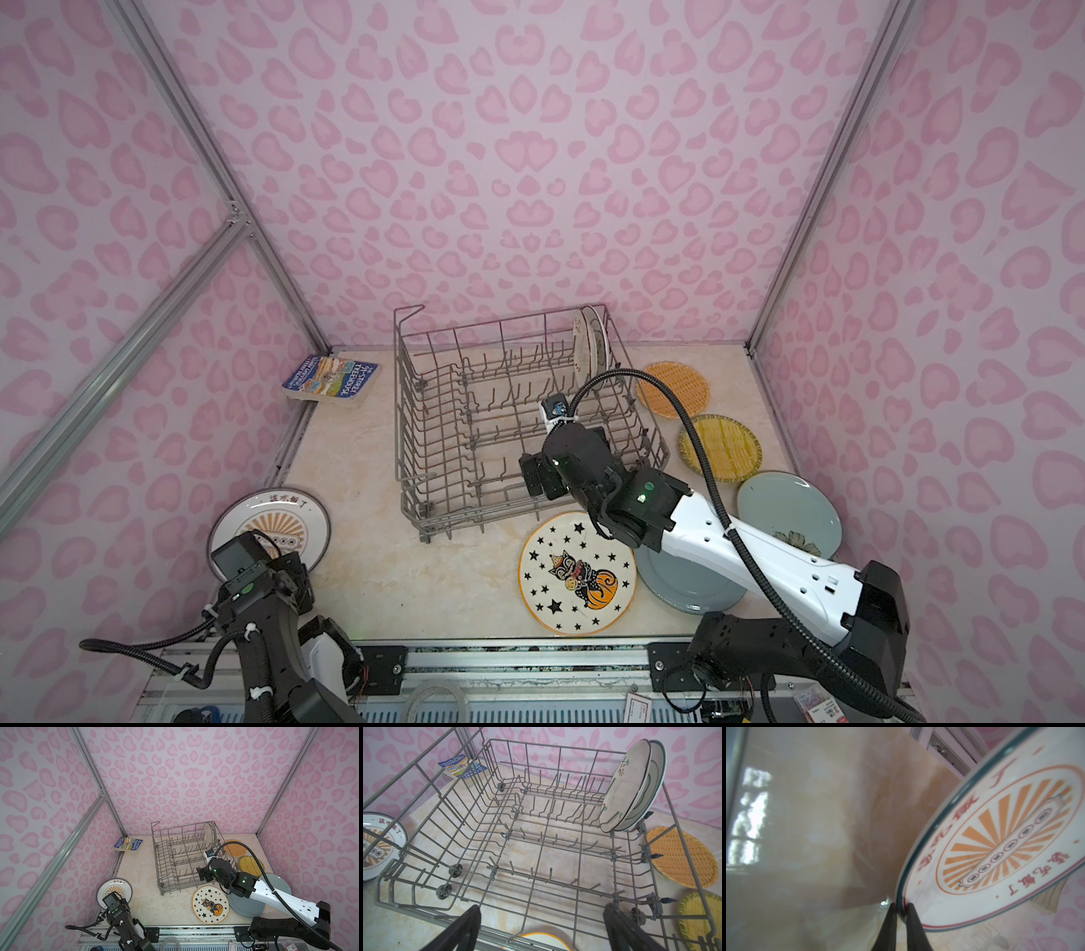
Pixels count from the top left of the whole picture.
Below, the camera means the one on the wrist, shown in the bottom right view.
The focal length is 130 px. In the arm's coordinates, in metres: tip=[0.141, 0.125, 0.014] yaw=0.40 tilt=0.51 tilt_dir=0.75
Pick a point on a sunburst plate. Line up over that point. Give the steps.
Sunburst plate: at (998, 843)
Where the gripper would land: (892, 899)
Error right in the image ≈ 0.082 m
Error up in the image ≈ 0.042 m
Image right, in the arm's axes = (cos(yaw), sin(yaw)) = (cos(0.40), sin(0.40)) = (0.921, 0.389)
Image up, in the arm's axes = (-sin(yaw), cos(yaw)) = (-0.389, 0.921)
Move = error right · image right + error up · image up = 0.082 · (0.921, 0.389) + 0.042 · (-0.389, 0.921) = (0.059, 0.071) m
Target = tip + move = (0.141, 0.125) + (0.059, 0.071) = (0.200, 0.196) m
Length of the move = √(0.059² + 0.071²) = 0.092 m
Lined up already (within 0.02 m)? 0.092 ≥ 0.02, so no
